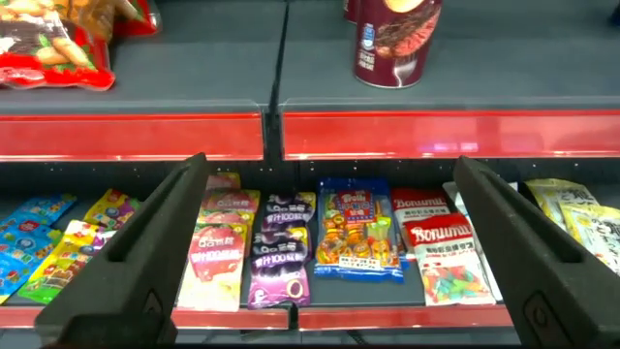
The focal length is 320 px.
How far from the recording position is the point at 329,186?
2.348ft

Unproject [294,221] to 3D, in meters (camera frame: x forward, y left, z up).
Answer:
(0.670, 0.027, -0.090)

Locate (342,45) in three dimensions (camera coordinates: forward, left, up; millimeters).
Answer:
(361, -40, 153)

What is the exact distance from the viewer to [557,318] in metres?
0.08

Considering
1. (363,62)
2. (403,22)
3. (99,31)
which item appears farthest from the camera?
(99,31)

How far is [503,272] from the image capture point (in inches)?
3.87

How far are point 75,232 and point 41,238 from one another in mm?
96

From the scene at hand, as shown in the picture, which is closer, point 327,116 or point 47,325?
point 47,325

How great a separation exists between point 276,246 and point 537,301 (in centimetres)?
58.9

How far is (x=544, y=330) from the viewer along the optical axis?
0.08 m

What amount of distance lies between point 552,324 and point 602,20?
51.9 centimetres

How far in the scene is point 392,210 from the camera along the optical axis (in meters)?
0.69

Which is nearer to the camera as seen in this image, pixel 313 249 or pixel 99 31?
pixel 99 31

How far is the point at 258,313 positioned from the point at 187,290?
146mm

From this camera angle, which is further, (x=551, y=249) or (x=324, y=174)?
(x=324, y=174)

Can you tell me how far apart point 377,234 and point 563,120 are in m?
0.41

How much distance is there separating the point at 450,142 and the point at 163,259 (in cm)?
24.7

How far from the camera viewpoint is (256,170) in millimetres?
736

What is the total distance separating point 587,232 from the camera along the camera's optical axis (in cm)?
64.3

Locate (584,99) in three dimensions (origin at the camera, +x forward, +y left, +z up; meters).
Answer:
(0.260, -0.231, 0.066)

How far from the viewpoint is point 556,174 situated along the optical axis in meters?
0.76

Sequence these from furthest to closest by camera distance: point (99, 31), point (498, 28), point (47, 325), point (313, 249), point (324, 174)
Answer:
point (324, 174) → point (313, 249) → point (498, 28) → point (99, 31) → point (47, 325)

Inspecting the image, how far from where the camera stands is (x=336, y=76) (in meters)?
0.31
